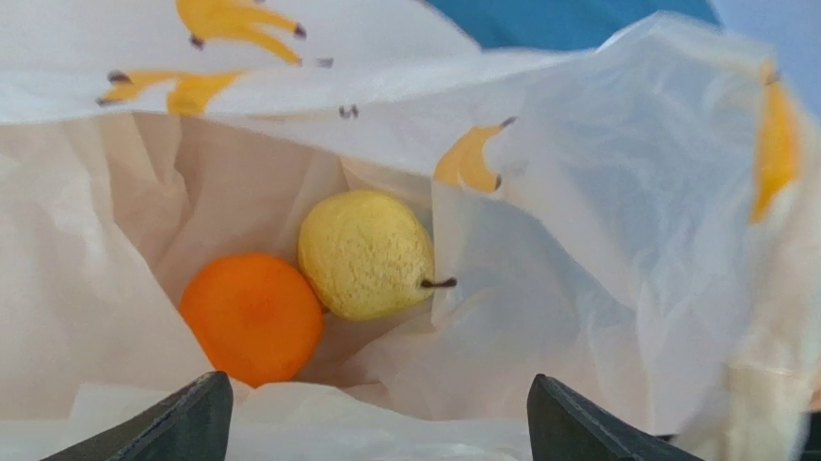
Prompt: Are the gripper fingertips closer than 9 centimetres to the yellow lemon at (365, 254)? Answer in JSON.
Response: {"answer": false}

